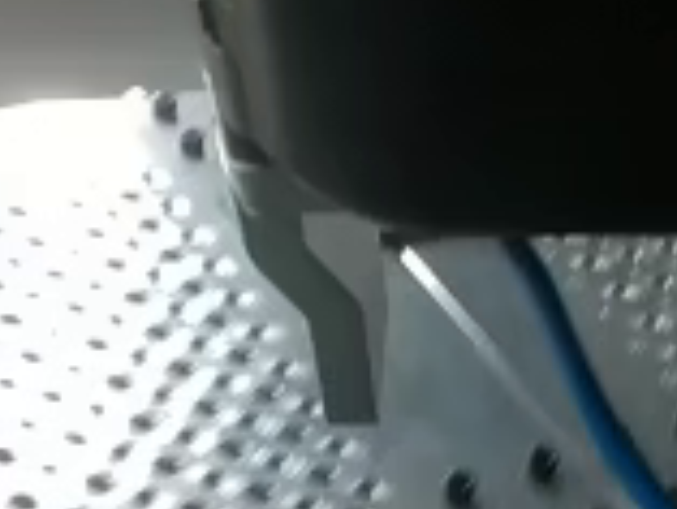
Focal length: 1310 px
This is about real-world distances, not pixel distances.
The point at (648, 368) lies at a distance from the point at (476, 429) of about 7.5 cm.
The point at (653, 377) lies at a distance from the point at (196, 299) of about 15.9 cm.
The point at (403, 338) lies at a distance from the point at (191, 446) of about 8.8 cm.
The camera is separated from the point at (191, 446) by 39.4 cm.
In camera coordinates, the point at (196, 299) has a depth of 45.4 cm.
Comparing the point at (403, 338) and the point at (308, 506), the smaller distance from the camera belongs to the point at (308, 506).
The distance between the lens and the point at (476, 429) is 41.2 cm.
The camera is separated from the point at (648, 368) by 44.7 cm.
